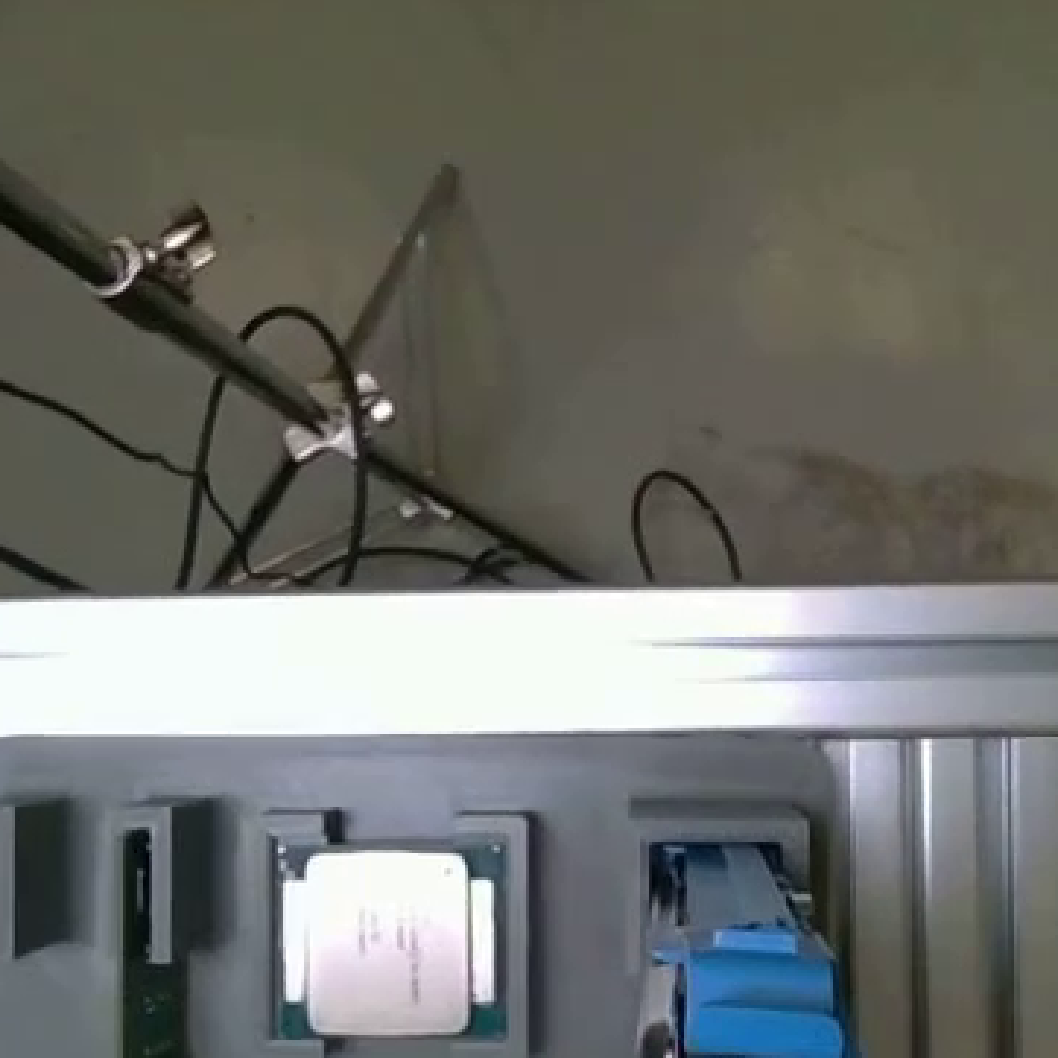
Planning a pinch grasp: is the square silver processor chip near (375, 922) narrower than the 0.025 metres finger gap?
no
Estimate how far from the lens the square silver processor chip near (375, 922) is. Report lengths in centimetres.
approximately 26.2 centimetres
